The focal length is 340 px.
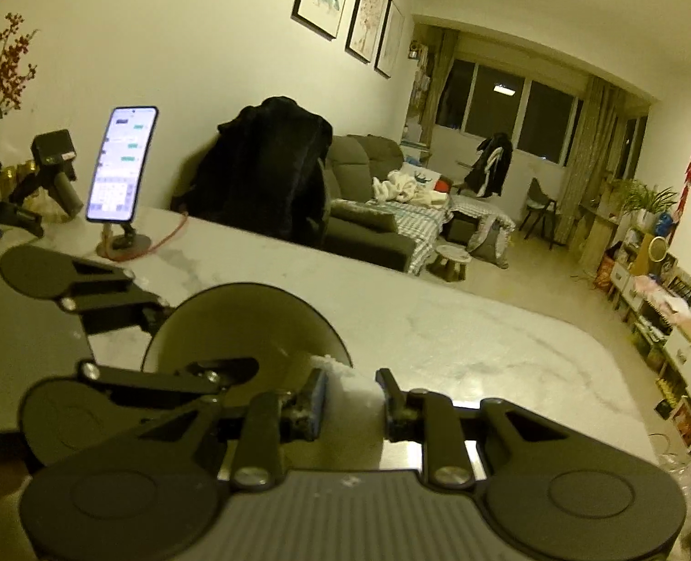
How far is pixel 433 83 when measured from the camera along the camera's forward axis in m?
4.010

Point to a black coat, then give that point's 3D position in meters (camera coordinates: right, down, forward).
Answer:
(261, 171), at (-0.267, -0.347, 1.029)

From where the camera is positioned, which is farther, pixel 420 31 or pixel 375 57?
pixel 420 31

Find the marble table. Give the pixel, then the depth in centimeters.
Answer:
(481, 354), 33.4 centimeters

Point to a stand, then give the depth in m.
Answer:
(133, 245), 0.429 m

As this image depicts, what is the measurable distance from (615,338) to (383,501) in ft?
9.487

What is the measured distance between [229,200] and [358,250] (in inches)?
19.13

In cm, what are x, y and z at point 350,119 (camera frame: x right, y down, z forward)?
(3.3, -126.4, 247.5)

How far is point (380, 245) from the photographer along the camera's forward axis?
120.7 cm

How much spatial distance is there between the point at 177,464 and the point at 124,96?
112.7 cm

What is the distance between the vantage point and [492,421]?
0.242 feet

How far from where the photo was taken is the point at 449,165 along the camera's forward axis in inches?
165.64

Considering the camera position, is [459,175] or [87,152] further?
[459,175]

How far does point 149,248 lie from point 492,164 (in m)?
3.724

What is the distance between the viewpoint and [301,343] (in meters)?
0.186

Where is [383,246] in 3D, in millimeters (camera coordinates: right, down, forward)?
(133, -122, 1208)

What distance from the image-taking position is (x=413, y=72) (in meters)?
3.490

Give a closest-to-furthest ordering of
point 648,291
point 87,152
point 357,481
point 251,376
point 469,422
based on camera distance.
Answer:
point 357,481, point 469,422, point 251,376, point 87,152, point 648,291

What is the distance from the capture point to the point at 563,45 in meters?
2.415

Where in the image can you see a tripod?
(55,171)

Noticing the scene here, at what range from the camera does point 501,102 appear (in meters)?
3.944
